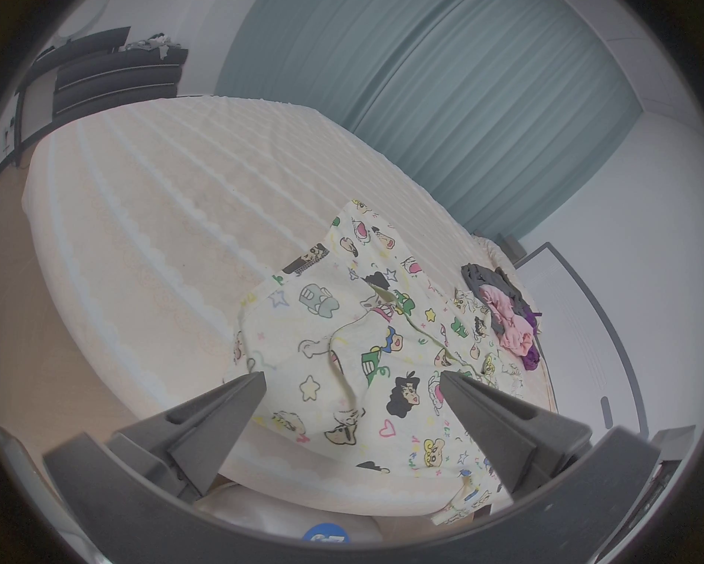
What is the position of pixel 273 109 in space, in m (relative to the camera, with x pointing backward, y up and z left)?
(-0.608, 0.733, 0.331)

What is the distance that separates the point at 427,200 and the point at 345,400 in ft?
3.591

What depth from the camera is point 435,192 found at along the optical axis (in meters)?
1.424

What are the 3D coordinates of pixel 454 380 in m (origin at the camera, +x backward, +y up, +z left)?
(-0.075, -0.045, -0.047)

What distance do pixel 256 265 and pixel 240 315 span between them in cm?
6.7

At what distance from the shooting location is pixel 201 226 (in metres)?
0.185

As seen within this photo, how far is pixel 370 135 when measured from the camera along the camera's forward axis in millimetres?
1278

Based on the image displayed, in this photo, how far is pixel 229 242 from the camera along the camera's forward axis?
196 mm

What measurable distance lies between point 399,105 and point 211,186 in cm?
154.1

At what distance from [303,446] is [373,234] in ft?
1.149

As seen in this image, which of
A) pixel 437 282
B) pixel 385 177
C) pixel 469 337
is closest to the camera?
pixel 469 337

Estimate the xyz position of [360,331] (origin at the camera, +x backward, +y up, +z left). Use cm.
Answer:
(-21.5, -5.6, -1.0)

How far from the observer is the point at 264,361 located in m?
0.147

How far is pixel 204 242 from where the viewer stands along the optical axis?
0.581 feet

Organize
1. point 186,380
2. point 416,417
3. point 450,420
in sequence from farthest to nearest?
point 450,420
point 416,417
point 186,380

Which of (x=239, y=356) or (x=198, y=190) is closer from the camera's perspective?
(x=239, y=356)

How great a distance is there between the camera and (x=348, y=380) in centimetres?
17.8

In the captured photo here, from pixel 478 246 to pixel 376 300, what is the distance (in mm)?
1211

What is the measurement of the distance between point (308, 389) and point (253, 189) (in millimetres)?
293

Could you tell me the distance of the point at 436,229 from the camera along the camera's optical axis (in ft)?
2.364

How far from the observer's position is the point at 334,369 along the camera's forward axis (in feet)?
0.583

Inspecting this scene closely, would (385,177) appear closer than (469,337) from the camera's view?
No

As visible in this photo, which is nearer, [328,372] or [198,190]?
[328,372]
